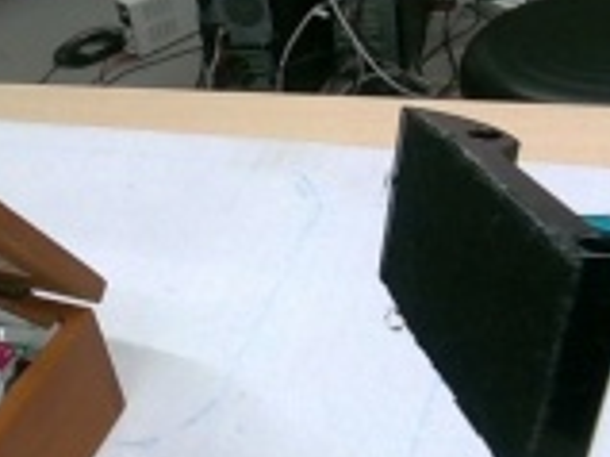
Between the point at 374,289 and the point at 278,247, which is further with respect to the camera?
the point at 278,247

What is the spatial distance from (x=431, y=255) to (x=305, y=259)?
266mm

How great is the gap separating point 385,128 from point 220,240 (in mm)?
133

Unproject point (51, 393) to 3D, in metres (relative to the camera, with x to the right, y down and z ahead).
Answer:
(-0.082, 0.054, 0.264)

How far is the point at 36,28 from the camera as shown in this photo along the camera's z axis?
247.5 cm

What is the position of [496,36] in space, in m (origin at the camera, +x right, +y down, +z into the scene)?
(0.205, -0.214, 0.998)

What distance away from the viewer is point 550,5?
1.041 meters

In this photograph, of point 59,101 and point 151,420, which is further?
point 59,101

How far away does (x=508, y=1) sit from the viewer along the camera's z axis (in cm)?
196.5

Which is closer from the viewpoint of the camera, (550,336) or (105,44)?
(550,336)

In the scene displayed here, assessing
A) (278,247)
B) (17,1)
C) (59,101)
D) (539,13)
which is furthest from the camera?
(17,1)

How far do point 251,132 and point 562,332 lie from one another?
412 millimetres

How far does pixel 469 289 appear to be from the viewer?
0.096 metres

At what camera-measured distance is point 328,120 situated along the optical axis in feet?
1.609

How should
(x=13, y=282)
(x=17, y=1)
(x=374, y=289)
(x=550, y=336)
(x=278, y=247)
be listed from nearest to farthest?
(x=550, y=336), (x=13, y=282), (x=374, y=289), (x=278, y=247), (x=17, y=1)

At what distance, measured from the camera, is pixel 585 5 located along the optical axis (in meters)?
1.024

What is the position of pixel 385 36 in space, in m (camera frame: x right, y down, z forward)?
(0.157, -0.400, 1.818)

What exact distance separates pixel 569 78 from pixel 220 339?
66.3 centimetres

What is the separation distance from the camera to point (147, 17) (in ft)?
7.066

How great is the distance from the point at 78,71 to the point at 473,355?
2246 millimetres

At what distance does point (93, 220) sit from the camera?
414 millimetres

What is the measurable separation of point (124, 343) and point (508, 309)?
272 mm

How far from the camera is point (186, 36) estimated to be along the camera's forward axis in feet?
7.310
